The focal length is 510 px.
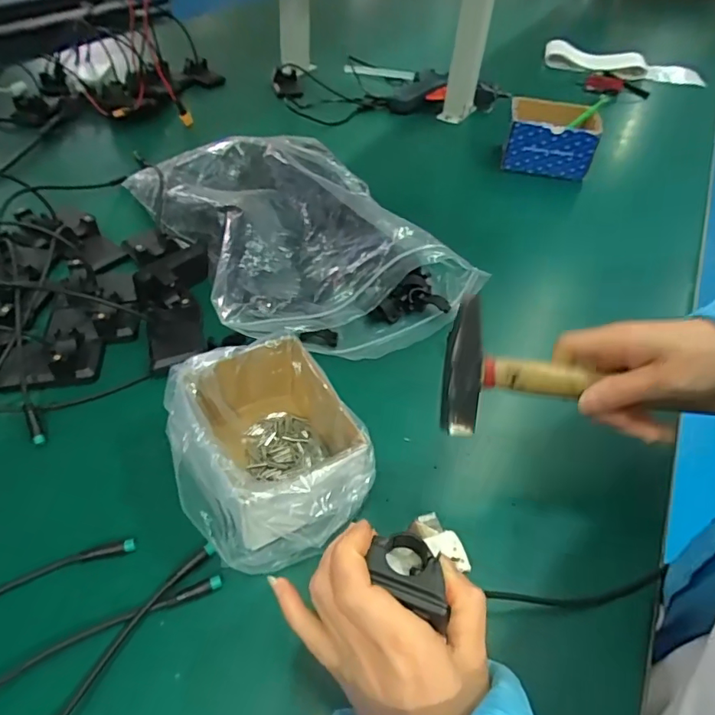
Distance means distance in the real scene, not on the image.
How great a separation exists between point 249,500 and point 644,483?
368mm

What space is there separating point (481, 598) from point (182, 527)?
205mm

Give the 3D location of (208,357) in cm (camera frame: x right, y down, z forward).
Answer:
(-10.7, 0.0, 36.4)

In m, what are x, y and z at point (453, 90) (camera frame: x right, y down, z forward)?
(0.167, -0.464, 0.880)

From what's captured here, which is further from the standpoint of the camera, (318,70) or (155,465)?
(318,70)

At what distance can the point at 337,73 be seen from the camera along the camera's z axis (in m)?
1.073

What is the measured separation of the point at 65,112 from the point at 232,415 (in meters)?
0.703

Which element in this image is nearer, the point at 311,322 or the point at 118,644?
the point at 118,644

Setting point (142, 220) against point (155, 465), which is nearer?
point (155, 465)

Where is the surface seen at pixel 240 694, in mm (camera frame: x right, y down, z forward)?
(-68, 197, 296)

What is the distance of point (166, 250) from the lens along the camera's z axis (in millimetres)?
541

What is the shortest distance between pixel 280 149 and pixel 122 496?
44.2cm

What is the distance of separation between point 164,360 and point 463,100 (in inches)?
28.85

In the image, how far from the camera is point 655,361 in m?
0.319

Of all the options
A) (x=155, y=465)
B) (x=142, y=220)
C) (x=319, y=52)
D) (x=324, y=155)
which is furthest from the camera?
(x=319, y=52)

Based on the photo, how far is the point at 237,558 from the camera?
0.329m

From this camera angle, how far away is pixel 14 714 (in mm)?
275

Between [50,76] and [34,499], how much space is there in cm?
81.9

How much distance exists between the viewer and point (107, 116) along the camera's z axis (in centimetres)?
81.4

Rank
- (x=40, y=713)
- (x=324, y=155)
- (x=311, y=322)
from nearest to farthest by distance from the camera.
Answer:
(x=40, y=713)
(x=311, y=322)
(x=324, y=155)

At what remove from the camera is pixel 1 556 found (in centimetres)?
33.8

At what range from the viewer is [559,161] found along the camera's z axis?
2.450ft

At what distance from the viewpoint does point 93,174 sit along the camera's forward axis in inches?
29.23
